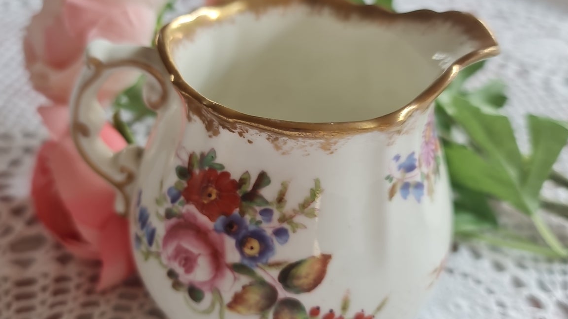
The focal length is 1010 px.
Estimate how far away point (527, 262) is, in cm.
28.8
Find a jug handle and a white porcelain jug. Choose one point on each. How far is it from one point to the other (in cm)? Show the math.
Jug handle: pixel (97, 115), depth ~ 25.2 cm
White porcelain jug: pixel (288, 168), depth ~ 22.6 cm
Difference across the image ~ 4.8 cm
Depth difference = 25.2 - 22.6 = 2.6 cm
Straight-line distance = sqrt(difference across the image**2 + depth difference**2) = sqrt(4.8**2 + 2.6**2) = 5.5 cm
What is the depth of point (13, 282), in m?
0.276
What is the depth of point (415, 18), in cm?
25.2
